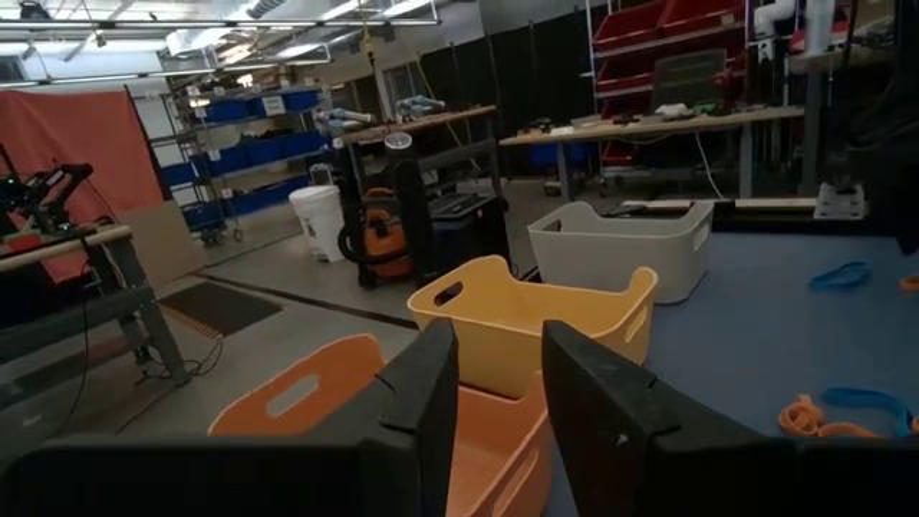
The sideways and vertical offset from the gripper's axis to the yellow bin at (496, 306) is 3 cm to the right and 17 cm down.
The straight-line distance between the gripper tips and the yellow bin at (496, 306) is 41 cm.
